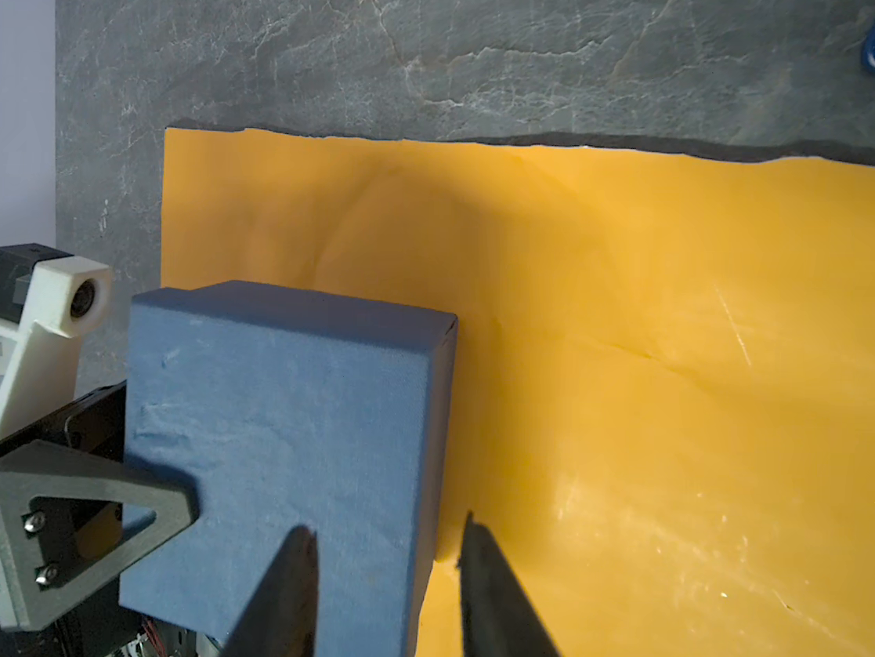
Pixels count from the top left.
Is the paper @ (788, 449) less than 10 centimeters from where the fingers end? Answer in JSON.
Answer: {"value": false}
